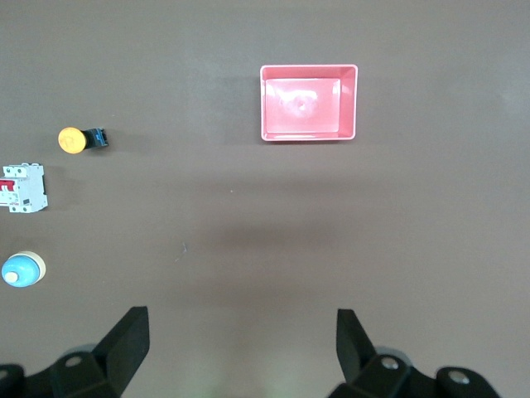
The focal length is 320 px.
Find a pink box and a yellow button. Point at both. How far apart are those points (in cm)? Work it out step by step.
Pink box: at (308, 99), depth ≈ 54.5 cm
Yellow button: at (72, 140), depth ≈ 47.7 cm
Offset in the image plane ≈ 37.1 cm
Depth offset = 54.5 - 47.7 = 6.8 cm
Total distance = √(offset in the image plane² + depth offset²) = √(37.1² + 6.8²) = 37.7 cm
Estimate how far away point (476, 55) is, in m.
0.539
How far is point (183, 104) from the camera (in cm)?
54.4
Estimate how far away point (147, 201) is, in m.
0.578
